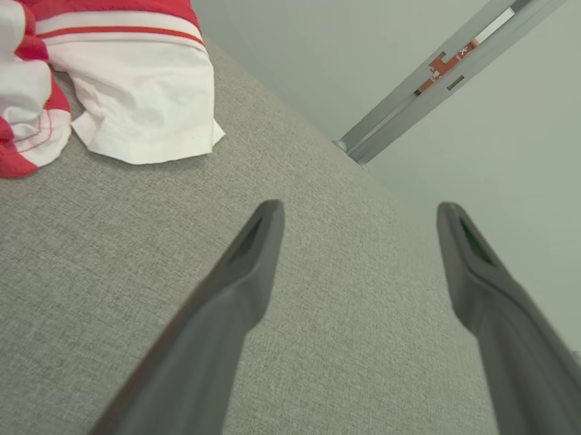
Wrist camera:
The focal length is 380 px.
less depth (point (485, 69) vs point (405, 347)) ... Point (405, 347)
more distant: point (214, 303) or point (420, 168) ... Point (420, 168)
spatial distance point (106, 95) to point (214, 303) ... 21.2 cm
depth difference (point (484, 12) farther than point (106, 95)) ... 33.2 cm
